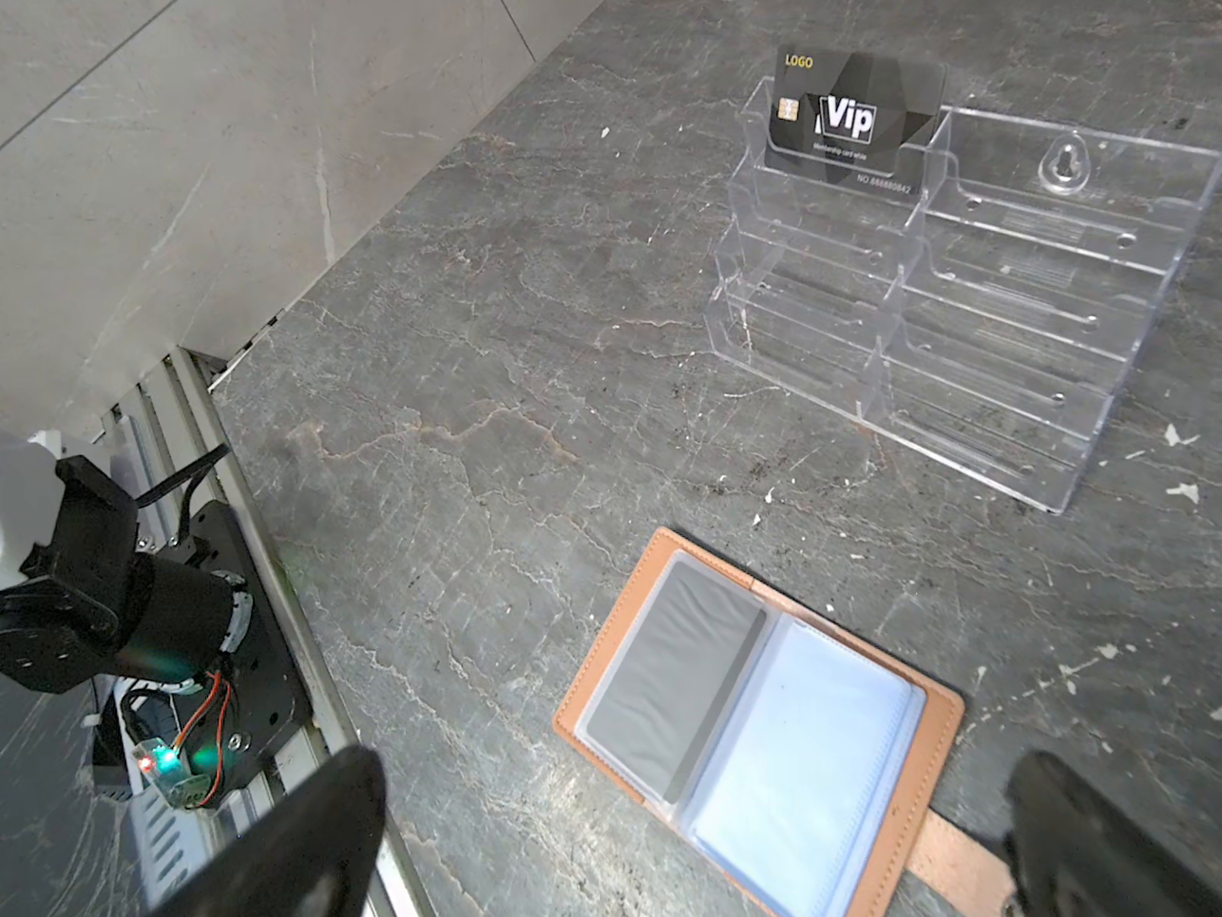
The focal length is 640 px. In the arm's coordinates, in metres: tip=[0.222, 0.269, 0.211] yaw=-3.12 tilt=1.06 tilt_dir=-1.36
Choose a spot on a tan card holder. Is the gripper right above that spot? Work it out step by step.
Tan card holder: at (937, 711)
Going straight down, the gripper lands at: (849, 812)
Gap right in the picture: about 0.040 m
Gap up in the picture: about 0.033 m
Picture right, in the arm's axes = (cos(yaw), sin(yaw)) = (cos(-3.12), sin(-3.12)) = (-1.000, -0.022)
Picture up, in the arm's axes = (-sin(yaw), cos(yaw)) = (0.022, -1.000)
Move = gap right * picture right + gap up * picture up = 0.040 * (-1.000, -0.022) + 0.033 * (0.022, -1.000) = (-0.039, -0.034) m
Goal = tip + move = (0.222, 0.269) + (-0.039, -0.034) = (0.183, 0.235) m
Length of the move = sqrt((-0.039)^2 + (-0.034)^2) = 0.052 m
Lined up (within 0.02 m)? 0.052 >= 0.02, so no
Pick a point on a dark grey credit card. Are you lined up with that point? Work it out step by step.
Dark grey credit card: at (679, 683)
Going straight down, the gripper lands at: (849, 812)
Gap right in the picture: about -0.071 m
Gap up in the picture: about 0.050 m
Picture right, in the arm's axes = (cos(yaw), sin(yaw)) = (cos(-3.12), sin(-3.12)) = (-1.000, -0.022)
Picture up, in the arm's axes = (-sin(yaw), cos(yaw)) = (0.022, -1.000)
Move = gap right * picture right + gap up * picture up = -0.071 * (-1.000, -0.022) + 0.050 * (0.022, -1.000) = (0.072, -0.048) m
Goal = tip + move = (0.222, 0.269) + (0.072, -0.048) = (0.294, 0.221) m
Length of the move = sqrt(0.072^2 + (-0.048)^2) = 0.087 m
Lined up (within 0.02 m)? 0.087 >= 0.02, so no
